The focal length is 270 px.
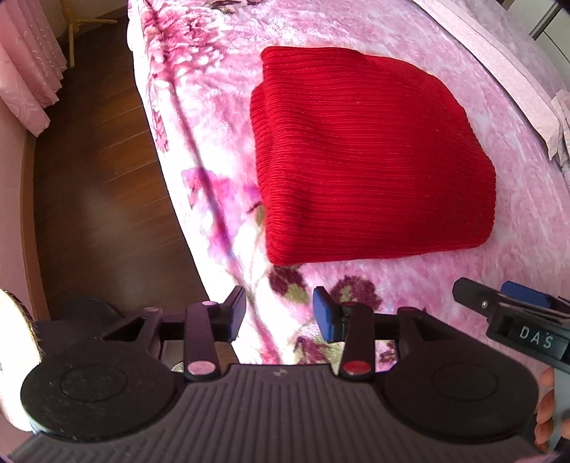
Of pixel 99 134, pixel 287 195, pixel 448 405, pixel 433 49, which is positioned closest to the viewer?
pixel 448 405

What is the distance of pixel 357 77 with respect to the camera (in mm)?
219

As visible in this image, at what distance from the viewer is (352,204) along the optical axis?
0.187m

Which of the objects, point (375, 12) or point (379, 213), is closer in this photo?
point (379, 213)

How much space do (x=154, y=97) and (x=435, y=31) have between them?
68.5 centimetres

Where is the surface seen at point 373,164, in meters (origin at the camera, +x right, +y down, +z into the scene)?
(0.074, -0.051, 0.194)

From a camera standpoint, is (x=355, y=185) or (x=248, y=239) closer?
(x=355, y=185)

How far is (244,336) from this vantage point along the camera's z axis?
20.3 centimetres

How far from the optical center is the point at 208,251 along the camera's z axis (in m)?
0.218

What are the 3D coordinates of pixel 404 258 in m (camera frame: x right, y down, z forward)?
(0.129, 0.030, 0.251)

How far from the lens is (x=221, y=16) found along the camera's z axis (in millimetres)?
311

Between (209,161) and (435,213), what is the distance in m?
0.211

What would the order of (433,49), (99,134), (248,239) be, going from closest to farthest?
(248,239), (433,49), (99,134)

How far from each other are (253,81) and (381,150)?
184 millimetres

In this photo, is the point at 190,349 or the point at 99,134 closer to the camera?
the point at 190,349

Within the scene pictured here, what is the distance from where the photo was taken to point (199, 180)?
0.766ft

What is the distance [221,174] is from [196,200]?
0.112ft

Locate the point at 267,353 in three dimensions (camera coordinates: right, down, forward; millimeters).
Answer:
(-9, 103, 203)

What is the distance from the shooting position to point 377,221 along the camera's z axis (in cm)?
19.1

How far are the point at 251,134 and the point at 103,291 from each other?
76.7cm

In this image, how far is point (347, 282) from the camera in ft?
0.751

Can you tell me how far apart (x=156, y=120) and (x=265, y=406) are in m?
0.291

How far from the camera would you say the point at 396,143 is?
20.0cm
